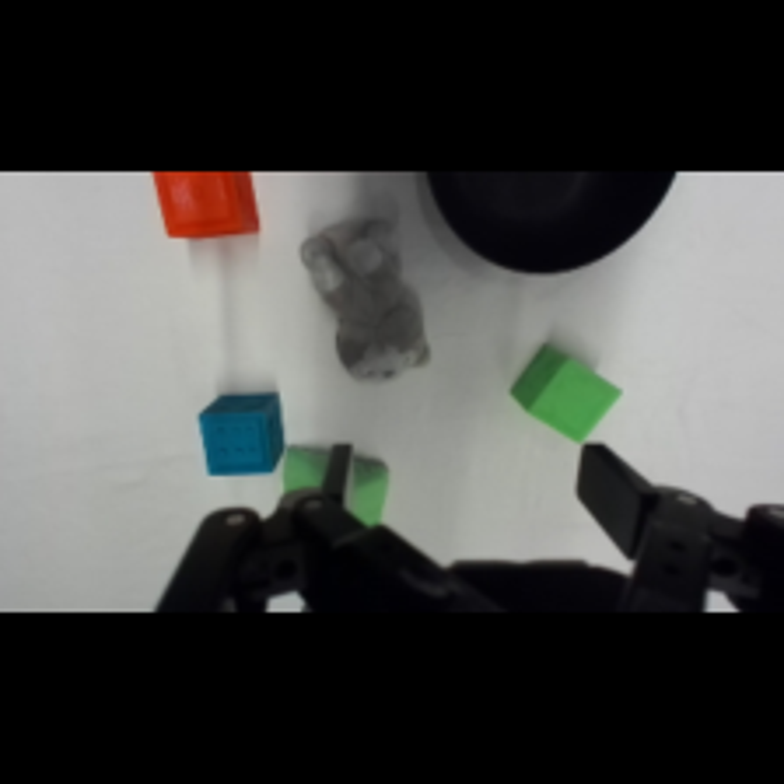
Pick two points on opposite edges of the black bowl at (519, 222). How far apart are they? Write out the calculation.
Physical span: about 13.5 cm
Endpoints: (449, 222), (645, 222)
Span in pixels = 645 - 449 = 196 px
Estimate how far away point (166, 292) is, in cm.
36.1
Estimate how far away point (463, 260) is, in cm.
35.8
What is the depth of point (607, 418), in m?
0.40
